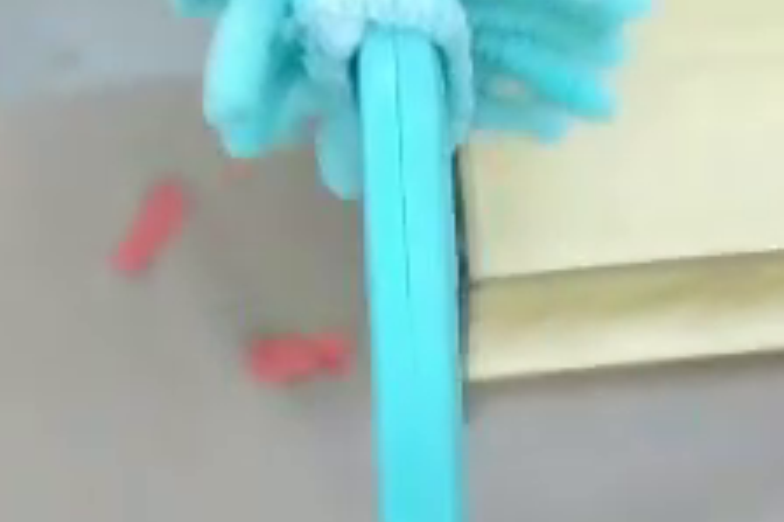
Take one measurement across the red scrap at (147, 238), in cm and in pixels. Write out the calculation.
True span ≈ 5.4 cm
Edge pixels: (129, 274), (177, 184)
Span in pixels = √((177 − 129)² + (274 − 184)²) = 102 px
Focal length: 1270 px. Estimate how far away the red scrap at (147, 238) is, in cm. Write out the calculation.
Depth = focal length × true span / span in pixels = 1270 × 5.4 / 102 = 67.2 cm
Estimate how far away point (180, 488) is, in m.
0.645
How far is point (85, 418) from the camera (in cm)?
65.2
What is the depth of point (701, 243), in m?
0.298
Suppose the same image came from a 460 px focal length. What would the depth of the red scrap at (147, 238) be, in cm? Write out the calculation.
Depth = focal length × true span / span in pixels = 460 × 5.4 / 102 = 24.4 cm
